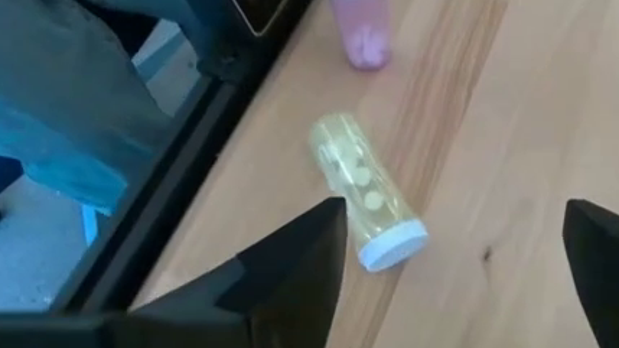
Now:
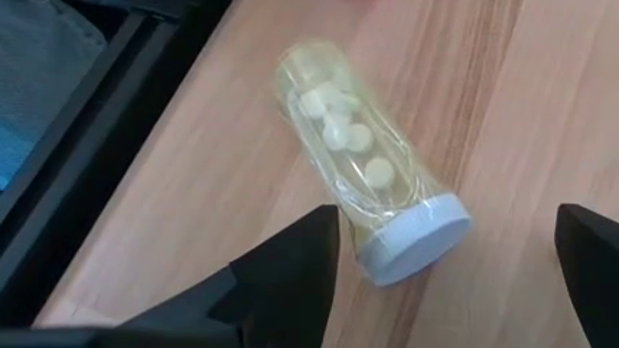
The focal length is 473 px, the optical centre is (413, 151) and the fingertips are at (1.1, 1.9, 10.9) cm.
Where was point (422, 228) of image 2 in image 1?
[398, 239]
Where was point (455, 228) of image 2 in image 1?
[418, 241]
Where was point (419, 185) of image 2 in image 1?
[398, 211]
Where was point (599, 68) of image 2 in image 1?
[523, 135]
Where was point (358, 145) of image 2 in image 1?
[361, 181]
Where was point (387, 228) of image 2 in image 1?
[377, 239]
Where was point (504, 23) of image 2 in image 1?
[462, 100]
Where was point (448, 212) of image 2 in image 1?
[414, 230]
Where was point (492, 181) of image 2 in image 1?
[444, 211]
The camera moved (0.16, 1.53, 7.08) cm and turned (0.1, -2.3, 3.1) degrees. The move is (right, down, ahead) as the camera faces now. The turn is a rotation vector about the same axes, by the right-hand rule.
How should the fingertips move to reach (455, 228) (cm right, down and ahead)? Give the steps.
Match in image 1: (418, 241)
Lens distortion: small
With the camera's turn undone = (418, 241) rotated by (-0.1, 2.3, -3.1) degrees = (442, 241)
Parallax in x = 442 - 455 = -13 px
Pixels from centre = 442 - 413 = 29 px
Depth = (focal length * move right - pixels from centre * move ahead) / parallax = (473 * 0.16 - 29 * 7.08) / (-13) = (75.68 - 205.32) / (-13) = -129.64 / (-13) = 10.0 cm
Right of the camera = (x - centre x) * depth / focal length = (455 - 413) * 10.0 / 473 = 0.9 cm
Down from the camera = (y - centre y) * depth / focal length = (228 - 151) * 10.0 / 473 = 1.6 cm
From the fingertips = (right, down, depth) - fingertips = (0.9, 1.6, 10.0) - (1.1, 1.9, 10.9) = (-0.2, -0.3, -0.9) cm
Between the fingers? yes
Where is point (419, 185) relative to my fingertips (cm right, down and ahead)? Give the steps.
Match in image 1: (398, 211)
Lens distortion: small
With the camera's turn undone = (398, 211) rotated by (-0.1, 2.3, -3.1) degrees = (420, 212)
Parallax in y = 212 - 185 = 27 px
Pixels from centre = 212 - 151 = 61 px
Depth = (focal length * move down - pixels from centre * move ahead) / parallax = (473 * 1.53 - 61 * 7.08) / 27 = (723.69 - 431.88) / 27 = 291.81 / 27 = 10.8 cm
Right of the camera = (x - centre x) * depth / focal length = (419 - 413) * 10.8 / 473 = 0.1 cm
Down from the camera = (y - centre y) * depth / focal length = (185 - 151) * 10.8 / 473 = 0.8 cm
From the fingertips = (right, down, depth) - fingertips = (0.1, 0.8, 10.8) - (1.1, 1.9, 10.9) = (-1.0, -1.1, -0.1) cm
Between the fingers? maybe
